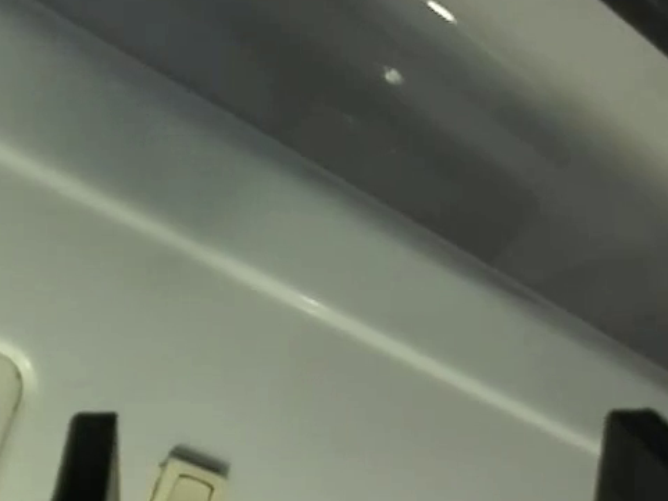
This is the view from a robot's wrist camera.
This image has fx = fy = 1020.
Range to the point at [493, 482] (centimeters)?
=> The depth is 26.8 cm.
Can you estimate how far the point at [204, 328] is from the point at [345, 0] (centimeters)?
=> They're about 14.8 cm apart.
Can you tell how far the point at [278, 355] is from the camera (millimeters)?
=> Its depth is about 226 mm.
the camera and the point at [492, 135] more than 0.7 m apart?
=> no
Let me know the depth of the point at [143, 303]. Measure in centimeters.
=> 20.6 cm.
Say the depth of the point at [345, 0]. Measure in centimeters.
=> It's 32.6 cm away.
